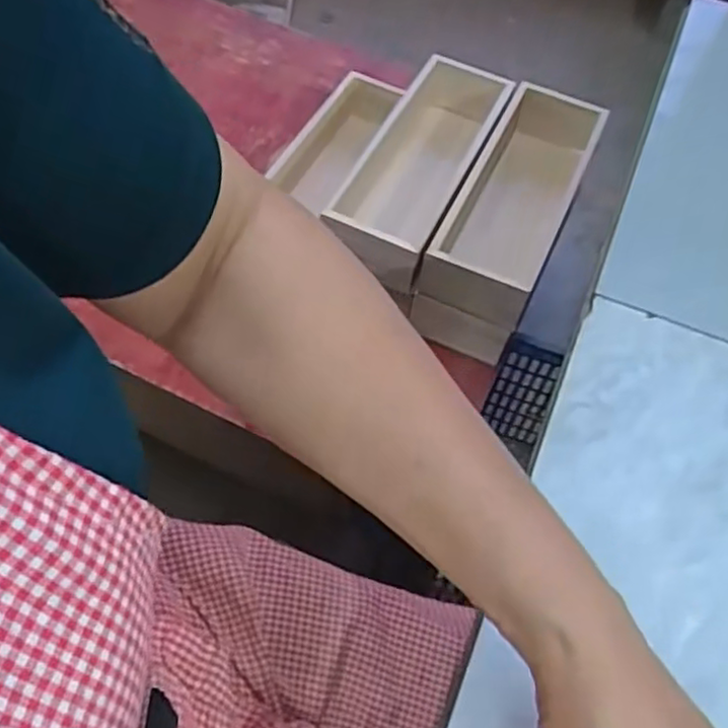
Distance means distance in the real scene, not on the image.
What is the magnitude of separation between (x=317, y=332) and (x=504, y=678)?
198 mm

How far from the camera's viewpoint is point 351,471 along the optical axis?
0.889 feet

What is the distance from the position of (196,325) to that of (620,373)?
278 millimetres

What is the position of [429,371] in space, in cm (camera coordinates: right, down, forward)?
(2.6, 0.3, 27.4)

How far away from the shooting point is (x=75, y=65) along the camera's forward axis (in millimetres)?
199

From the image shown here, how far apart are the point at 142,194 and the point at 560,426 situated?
27.1 cm

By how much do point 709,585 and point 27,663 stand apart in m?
0.342

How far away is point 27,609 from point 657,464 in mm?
355

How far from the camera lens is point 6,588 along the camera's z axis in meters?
0.139

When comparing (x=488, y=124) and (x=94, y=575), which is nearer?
(x=94, y=575)

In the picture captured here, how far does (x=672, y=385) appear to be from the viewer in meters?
0.430

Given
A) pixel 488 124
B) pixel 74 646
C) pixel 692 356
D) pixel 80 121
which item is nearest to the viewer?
pixel 74 646

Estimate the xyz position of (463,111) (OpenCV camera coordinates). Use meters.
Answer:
(0.117, -0.296, 0.816)

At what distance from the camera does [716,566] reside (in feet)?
1.219

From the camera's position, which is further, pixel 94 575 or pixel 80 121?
pixel 80 121

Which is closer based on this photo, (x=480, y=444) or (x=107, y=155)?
(x=107, y=155)

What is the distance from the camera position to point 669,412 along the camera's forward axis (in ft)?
1.380

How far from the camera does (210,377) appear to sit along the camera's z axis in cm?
28.3

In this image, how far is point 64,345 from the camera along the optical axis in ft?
0.599

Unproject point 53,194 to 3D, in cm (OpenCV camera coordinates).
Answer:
(-9.5, -5.2, 21.3)

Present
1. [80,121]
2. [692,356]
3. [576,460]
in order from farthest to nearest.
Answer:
[692,356] → [576,460] → [80,121]

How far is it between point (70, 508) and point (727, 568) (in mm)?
347

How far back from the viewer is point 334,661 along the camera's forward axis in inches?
15.81
